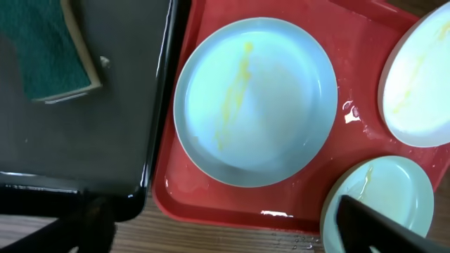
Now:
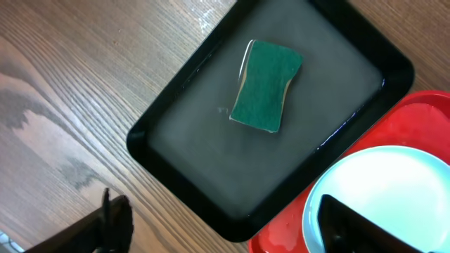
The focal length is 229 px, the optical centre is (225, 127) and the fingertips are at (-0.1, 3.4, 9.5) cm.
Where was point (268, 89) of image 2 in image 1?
[41, 44]
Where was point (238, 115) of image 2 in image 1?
[34, 92]
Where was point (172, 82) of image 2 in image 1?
out of view
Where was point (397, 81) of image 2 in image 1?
out of view
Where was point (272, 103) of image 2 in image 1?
[61, 56]
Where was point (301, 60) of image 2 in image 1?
out of view
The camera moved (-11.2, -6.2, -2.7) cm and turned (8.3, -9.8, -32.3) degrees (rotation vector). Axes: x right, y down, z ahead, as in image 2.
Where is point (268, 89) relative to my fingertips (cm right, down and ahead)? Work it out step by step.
Match in image 1: (41, 44)
Lens distortion: small
With the camera's turn undone = (41, 44) rotated by (-8.3, 9.8, 32.3) degrees = (156, 22)
Shift in x = 156 - 268 = -112 px
Pixels from centre = 156 - 225 = -69 px
Depth = (focal length * move right - pixels from centre * move ahead) / shift = (229 * (-11.2) - (-69) * (-2.7)) / (-112) = (-2564.8 - 186.3) / (-112) = -2751.1 / (-112) = 24.6 cm
Right of the camera = (x - centre x) * depth / focal length = (268 - 225) * 24.6 / 229 = 4.6 cm
Down from the camera = (y - centre y) * depth / focal length = (89 - 127) * 24.6 / 229 = -4.1 cm
Offset = (right, down, depth) - fingertips = (4.6, -4.1, 24.6) - (-0.1, 3.4, 9.5) = (4.7, -7.5, 15.1) cm
Between the fingers? no
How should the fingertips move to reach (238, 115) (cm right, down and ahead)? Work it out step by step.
Match in image 1: (34, 92)
Lens distortion: small
With the camera's turn undone = (34, 92) rotated by (-8.3, 9.8, 32.3) degrees = (128, 52)
Shift in x = 128 - 238 = -110 px
Pixels from centre = 128 - 225 = -97 px
Depth = (focal length * move right - pixels from centre * move ahead) / shift = (229 * (-11.2) - (-97) * (-2.7)) / (-110) = (-2564.8 - 261.9) / (-110) = -2826.7 / (-110) = 25.7 cm
Right of the camera = (x - centre x) * depth / focal length = (238 - 225) * 25.7 / 229 = 1.5 cm
Down from the camera = (y - centre y) * depth / focal length = (115 - 127) * 25.7 / 229 = -1.3 cm
Offset = (right, down, depth) - fingertips = (1.5, -1.3, 25.7) - (-0.1, 3.4, 9.5) = (1.6, -4.7, 16.2) cm
Between the fingers? no
